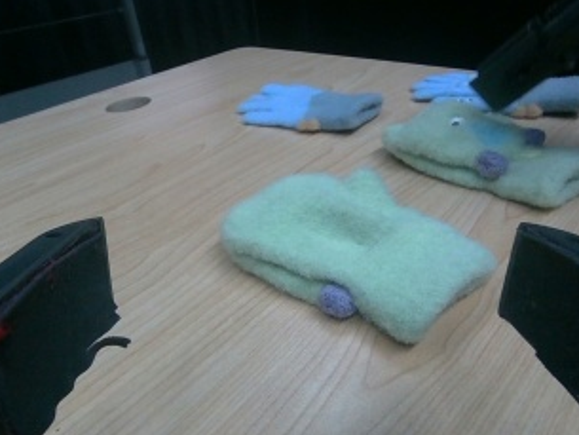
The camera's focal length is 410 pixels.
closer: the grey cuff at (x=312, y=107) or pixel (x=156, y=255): pixel (x=156, y=255)
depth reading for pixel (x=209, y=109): 0.405 meters
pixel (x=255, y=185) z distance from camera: 0.269 meters
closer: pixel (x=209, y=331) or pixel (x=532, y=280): pixel (x=532, y=280)
